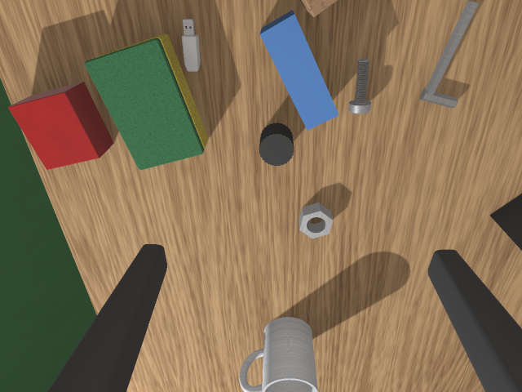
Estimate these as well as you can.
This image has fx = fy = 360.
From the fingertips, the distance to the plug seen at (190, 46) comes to 24 cm.
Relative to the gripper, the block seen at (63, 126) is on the left.
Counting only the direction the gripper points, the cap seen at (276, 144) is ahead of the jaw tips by 21 cm.
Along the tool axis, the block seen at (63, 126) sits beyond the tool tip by 20 cm.
